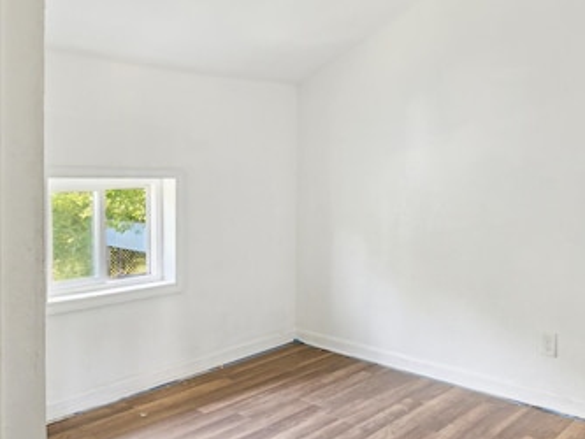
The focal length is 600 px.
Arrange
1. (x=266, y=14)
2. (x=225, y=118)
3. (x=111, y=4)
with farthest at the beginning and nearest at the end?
(x=225, y=118)
(x=266, y=14)
(x=111, y=4)

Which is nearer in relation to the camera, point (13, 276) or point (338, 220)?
point (13, 276)

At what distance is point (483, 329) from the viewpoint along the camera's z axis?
328 cm

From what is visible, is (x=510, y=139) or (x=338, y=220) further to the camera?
(x=338, y=220)

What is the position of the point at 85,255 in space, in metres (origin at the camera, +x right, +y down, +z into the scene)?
(-1.07, 0.18, 3.09)

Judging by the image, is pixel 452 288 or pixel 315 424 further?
pixel 452 288

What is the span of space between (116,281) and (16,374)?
1.37 metres

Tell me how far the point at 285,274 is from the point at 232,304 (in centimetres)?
51

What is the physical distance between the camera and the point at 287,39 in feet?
10.8

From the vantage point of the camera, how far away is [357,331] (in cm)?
383

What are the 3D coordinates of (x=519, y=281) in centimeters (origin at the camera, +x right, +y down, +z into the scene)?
(116, 31, 314)

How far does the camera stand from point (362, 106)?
3.67m

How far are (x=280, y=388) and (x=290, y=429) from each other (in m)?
0.48

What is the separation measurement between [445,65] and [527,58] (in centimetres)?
44

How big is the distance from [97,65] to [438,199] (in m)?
1.97

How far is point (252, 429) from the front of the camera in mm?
2809

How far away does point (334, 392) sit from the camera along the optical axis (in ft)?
10.7

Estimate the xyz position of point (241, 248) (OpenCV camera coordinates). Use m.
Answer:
(-0.32, 0.17, 3.75)

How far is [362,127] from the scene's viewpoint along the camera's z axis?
368 centimetres

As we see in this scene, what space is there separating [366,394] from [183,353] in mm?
1031

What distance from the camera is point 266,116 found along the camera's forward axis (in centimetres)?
384

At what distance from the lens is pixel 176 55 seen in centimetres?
311

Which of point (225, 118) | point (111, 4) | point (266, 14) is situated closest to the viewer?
point (111, 4)
